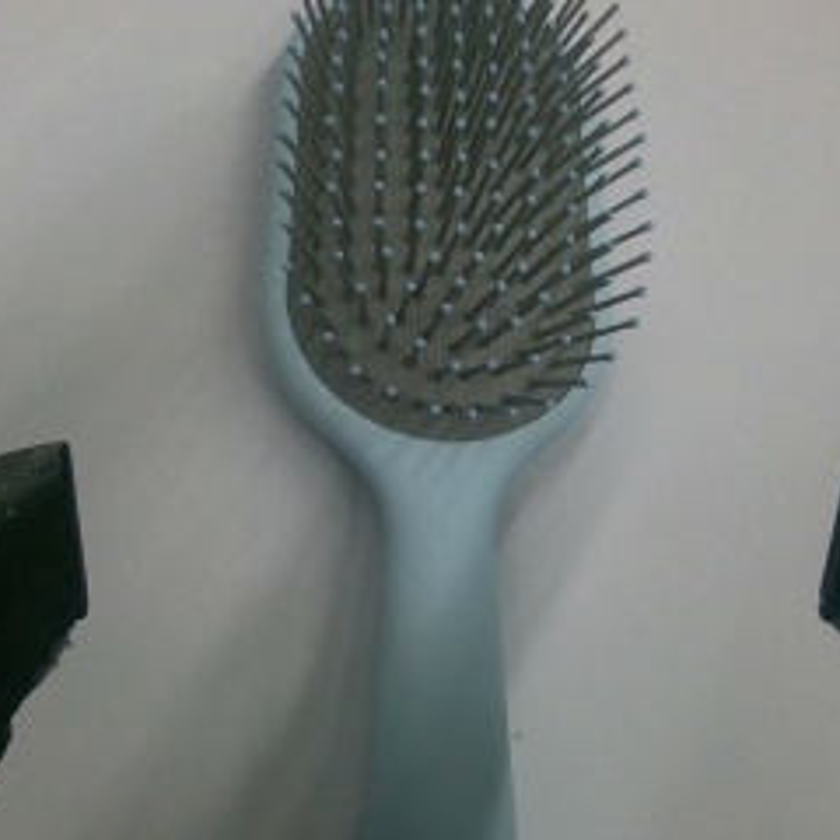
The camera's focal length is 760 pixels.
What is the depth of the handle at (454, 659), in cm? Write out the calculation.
Actual size ≈ 2.2 cm
Edges: (379, 659), (498, 659)
Size in pixels = 498 − 379 = 119 px
Distance from the camera = focal length × actual size / size in pixels = 760 × 2.2 / 119 = 14.1 cm
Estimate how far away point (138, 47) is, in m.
0.178
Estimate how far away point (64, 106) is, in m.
0.172
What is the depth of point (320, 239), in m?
0.146
